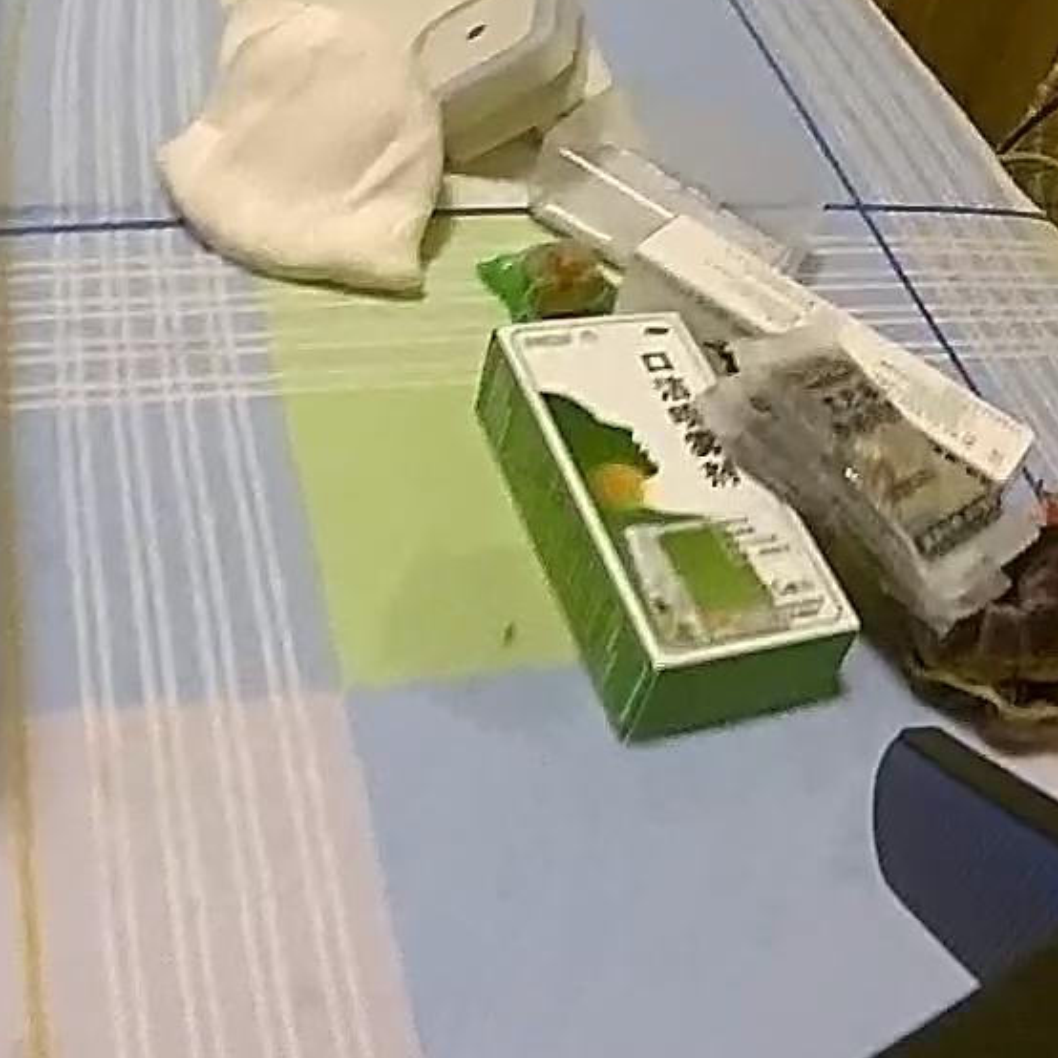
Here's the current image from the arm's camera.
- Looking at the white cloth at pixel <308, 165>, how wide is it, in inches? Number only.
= 3.1
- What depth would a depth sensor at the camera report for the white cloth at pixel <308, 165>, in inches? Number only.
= 16.8
